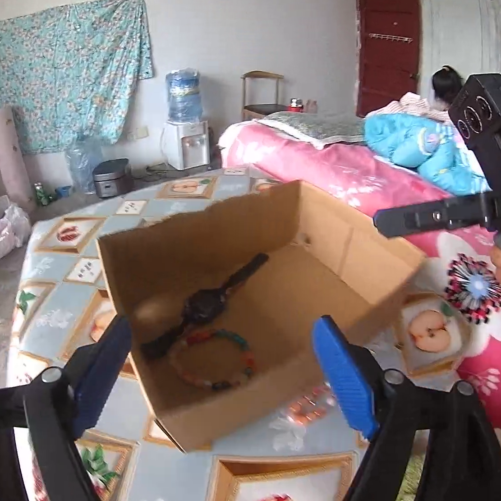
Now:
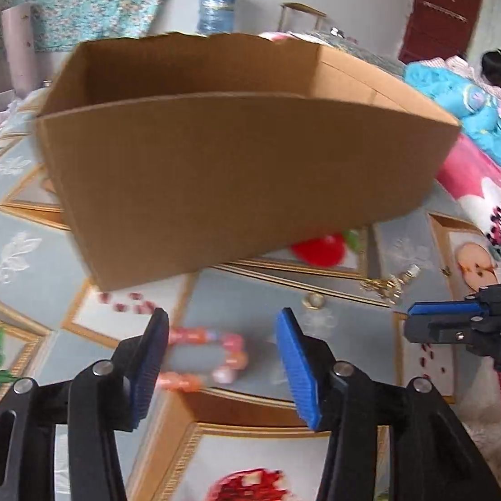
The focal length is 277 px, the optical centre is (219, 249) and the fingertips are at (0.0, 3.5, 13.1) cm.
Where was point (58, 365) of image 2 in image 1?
[148, 464]
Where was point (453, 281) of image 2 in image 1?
[406, 351]
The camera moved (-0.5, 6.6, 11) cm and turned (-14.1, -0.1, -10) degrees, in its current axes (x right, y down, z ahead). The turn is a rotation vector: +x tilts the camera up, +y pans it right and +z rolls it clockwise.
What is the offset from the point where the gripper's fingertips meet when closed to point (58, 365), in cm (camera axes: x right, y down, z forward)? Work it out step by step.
In image 1: (148, 464)
Lens distortion: too large to triangulate
Estimated depth: about 12.8 cm
Right of the camera: about -9.1 cm
Down from the camera: about 6.6 cm
Offset = (right, down, depth) - fingertips = (-9.1, 6.6, 12.8) - (0.0, 3.5, 13.1) = (-9.1, 3.1, -0.3) cm
If I closed now, would that point be between the fingertips? no
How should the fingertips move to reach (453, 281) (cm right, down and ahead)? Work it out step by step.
In image 1: (406, 351)
Lens distortion: too large to triangulate
Estimated depth: about 19.1 cm
Right of the camera: about 22.1 cm
Down from the camera: about 3.0 cm
Offset = (right, down, depth) - fingertips = (22.1, 3.0, 19.1) - (0.0, 3.5, 13.1) = (22.1, -0.5, 6.0) cm
If I closed now, would that point be between the fingertips? no
